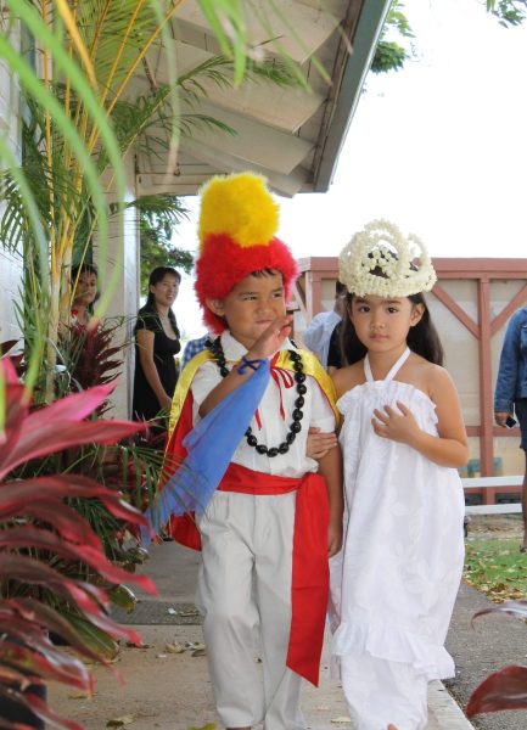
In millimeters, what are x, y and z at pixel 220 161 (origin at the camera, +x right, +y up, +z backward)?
(-409, 1956, -10102)

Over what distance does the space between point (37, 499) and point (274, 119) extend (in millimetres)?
6964

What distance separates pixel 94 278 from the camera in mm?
5793

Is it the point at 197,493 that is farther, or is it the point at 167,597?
the point at 167,597

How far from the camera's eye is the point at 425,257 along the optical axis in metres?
3.56

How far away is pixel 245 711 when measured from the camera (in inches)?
131

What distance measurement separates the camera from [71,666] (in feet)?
5.43

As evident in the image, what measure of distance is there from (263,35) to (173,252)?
37.3 ft

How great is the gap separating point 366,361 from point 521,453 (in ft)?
25.7

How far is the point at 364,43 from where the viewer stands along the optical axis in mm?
6074

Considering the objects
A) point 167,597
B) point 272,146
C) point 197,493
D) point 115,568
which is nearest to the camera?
point 115,568

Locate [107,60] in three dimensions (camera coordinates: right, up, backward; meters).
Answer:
(-0.62, 1.20, -4.16)

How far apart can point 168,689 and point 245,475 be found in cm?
116

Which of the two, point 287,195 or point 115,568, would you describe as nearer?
point 115,568

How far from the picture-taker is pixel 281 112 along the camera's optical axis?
814 centimetres

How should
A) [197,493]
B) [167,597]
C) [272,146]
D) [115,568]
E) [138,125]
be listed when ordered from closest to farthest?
[115,568]
[197,493]
[138,125]
[167,597]
[272,146]

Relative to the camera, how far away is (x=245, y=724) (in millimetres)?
3320

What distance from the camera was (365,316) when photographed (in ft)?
11.5

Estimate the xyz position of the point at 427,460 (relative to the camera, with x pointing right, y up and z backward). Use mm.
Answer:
(533, -310, -3412)

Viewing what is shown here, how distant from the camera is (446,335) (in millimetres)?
10961

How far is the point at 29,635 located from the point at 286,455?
181 centimetres

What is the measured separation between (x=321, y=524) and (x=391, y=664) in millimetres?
485

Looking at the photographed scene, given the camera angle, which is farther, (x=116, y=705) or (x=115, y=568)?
(x=116, y=705)
